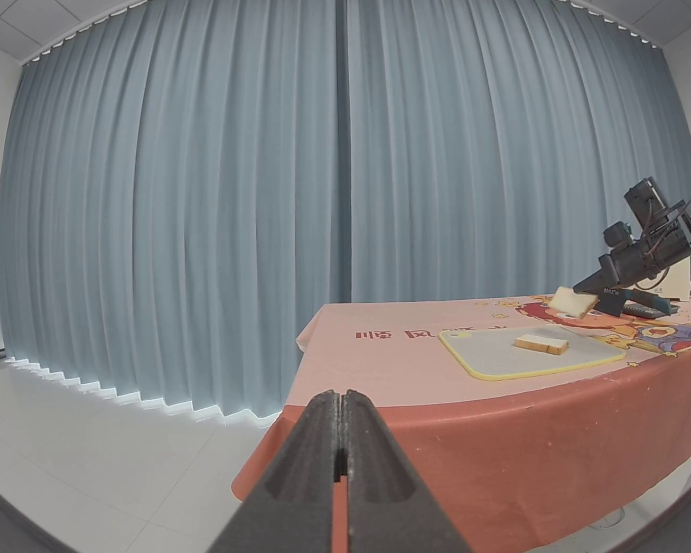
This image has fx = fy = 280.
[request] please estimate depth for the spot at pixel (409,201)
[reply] Approx. 128.7 cm.
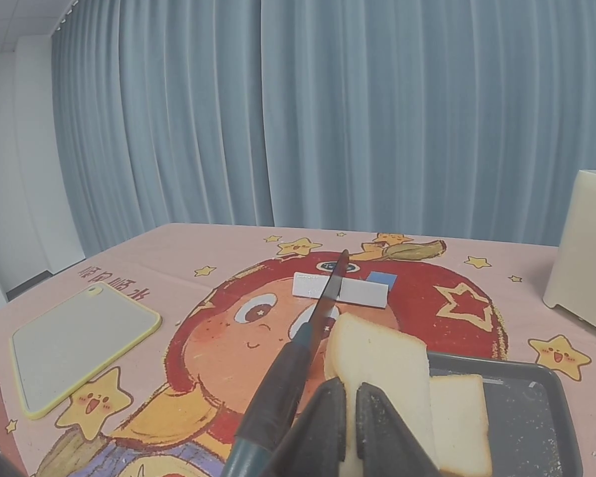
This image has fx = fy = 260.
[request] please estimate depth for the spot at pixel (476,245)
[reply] Approx. 37.8 cm.
